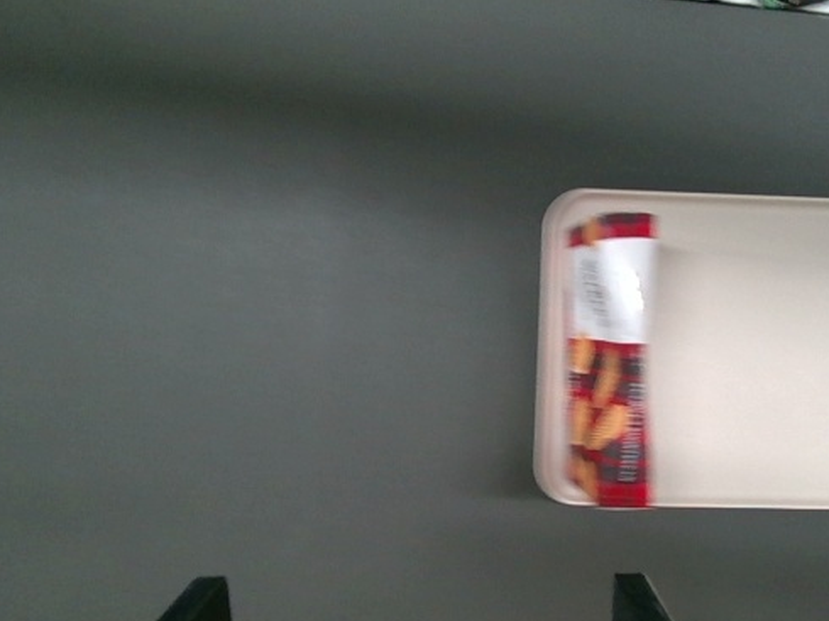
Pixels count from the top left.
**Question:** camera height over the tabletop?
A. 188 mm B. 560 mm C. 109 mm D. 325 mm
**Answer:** B.

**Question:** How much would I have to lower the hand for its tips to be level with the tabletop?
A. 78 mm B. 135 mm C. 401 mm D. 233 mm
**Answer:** C.

